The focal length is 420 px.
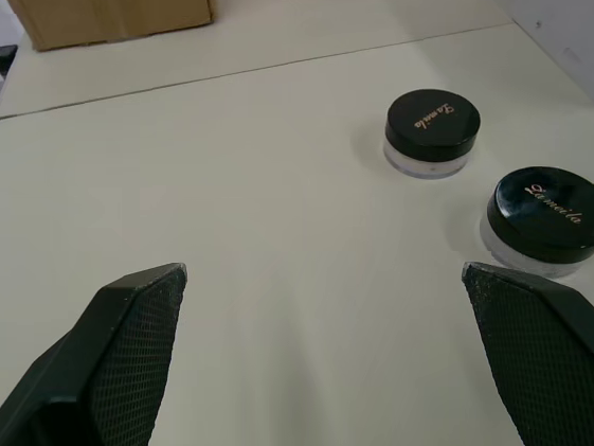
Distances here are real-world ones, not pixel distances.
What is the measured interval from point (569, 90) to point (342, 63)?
16.0cm

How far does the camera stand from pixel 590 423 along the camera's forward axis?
61 mm

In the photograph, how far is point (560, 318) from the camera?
0.225ft

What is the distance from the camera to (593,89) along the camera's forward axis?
0.274 metres

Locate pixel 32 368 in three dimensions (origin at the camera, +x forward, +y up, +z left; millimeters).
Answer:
(60, -22, 40)

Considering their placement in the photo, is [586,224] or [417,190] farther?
[417,190]

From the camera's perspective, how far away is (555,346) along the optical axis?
69 mm

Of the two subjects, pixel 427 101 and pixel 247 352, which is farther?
pixel 427 101

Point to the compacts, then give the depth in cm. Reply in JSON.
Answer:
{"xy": [432, 131], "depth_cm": 23.3}

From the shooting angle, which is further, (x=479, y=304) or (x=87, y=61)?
(x=87, y=61)

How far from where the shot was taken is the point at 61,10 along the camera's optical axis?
33.4 cm

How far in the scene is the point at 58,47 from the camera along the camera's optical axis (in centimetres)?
37.6

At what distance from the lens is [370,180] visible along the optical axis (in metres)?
0.251

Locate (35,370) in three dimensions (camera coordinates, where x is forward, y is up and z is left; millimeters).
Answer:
(59, -22, 38)

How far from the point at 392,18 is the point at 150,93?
0.708 ft

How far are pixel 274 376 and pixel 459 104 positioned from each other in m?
0.184

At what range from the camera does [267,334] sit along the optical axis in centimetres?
19.3
